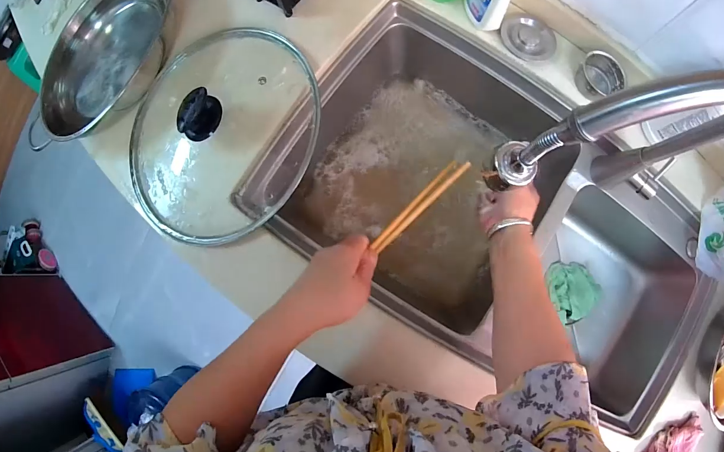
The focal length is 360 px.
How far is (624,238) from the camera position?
22.68 inches

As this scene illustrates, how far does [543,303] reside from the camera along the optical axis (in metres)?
0.353

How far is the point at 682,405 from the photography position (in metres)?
0.385

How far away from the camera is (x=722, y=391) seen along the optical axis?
28.3 cm

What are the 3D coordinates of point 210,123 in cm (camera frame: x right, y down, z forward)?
(-19.8, -12.4, 42.0)

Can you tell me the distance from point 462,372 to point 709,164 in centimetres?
53.4

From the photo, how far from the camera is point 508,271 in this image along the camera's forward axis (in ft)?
1.270

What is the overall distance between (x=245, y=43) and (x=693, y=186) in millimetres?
750

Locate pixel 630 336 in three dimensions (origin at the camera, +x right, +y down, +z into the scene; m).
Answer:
(0.516, 0.233, 0.548)

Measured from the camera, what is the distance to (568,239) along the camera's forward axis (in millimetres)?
608

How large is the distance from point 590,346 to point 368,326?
0.476 meters

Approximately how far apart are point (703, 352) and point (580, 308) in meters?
0.258

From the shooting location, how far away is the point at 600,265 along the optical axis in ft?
1.966

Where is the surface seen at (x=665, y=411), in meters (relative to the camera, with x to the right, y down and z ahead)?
(0.480, 0.330, 0.386)

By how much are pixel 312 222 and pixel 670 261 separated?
2.341 feet

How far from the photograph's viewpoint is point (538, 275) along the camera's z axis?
369mm

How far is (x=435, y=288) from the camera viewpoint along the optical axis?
1.899ft
